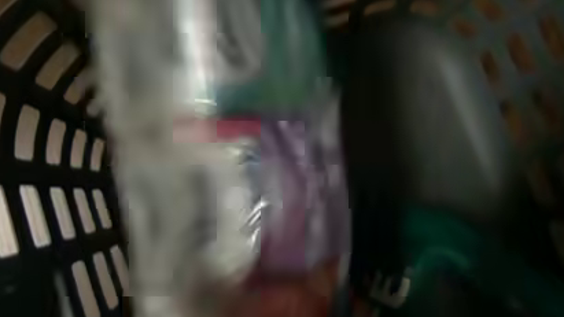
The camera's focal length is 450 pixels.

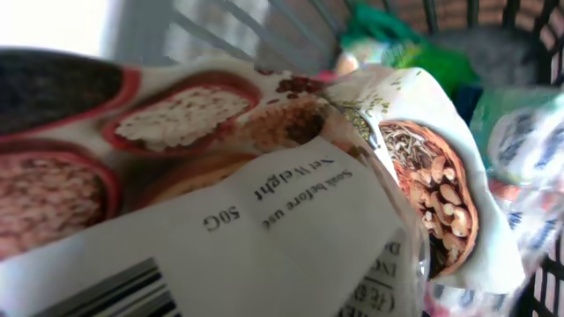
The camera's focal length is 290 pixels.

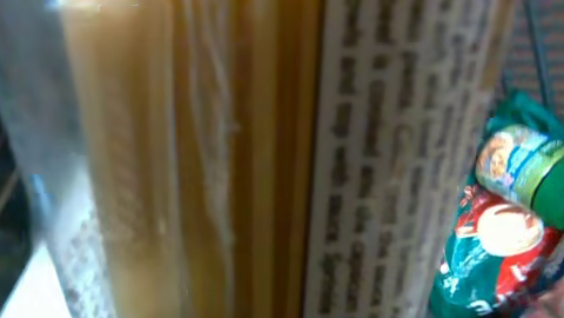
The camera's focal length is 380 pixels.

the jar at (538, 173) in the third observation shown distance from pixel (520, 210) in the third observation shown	0.046 m
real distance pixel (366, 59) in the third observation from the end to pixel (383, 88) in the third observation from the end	0.022 m
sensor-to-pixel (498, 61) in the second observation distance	0.279 m
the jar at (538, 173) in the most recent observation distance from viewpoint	0.339 m
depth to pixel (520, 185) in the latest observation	0.346 m
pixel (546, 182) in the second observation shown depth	0.157 m
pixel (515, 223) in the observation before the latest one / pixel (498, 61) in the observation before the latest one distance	0.191 m
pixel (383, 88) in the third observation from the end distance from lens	0.276 m
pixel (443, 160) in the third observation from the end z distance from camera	0.280 m
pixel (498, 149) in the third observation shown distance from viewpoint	0.368 m
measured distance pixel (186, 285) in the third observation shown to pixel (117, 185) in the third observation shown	0.018 m
